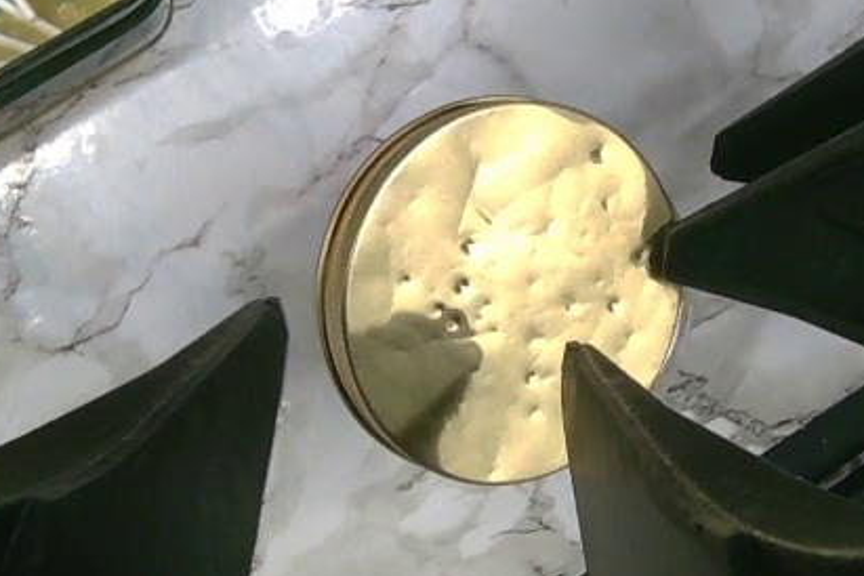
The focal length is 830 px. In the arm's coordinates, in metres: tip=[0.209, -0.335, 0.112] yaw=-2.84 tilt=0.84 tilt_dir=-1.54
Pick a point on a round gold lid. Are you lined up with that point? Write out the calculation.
Round gold lid: pixel (486, 242)
Spot straight below the gripper: (395, 353)
Offset right in the image ≈ 0.020 m
Offset up in the image ≈ 0.021 m
Image right, in the arm's axes = (cos(yaw), sin(yaw)) = (cos(-2.84), sin(-2.84)) = (-0.955, -0.297)
Image up, in the arm's axes = (-sin(yaw), cos(yaw)) = (0.297, -0.955)
Move = offset right × image right + offset up × image up = 0.020 × (-0.955, -0.297) + 0.021 × (0.297, -0.955) = (-0.013, -0.026) m
Target = tip + move = (0.209, -0.335) + (-0.013, -0.026) = (0.196, -0.361) m
Length of the move = √((-0.013)² + (-0.026)²) = 0.029 m
Lined up (within 0.02 m)? 0.029 ≥ 0.02, so no
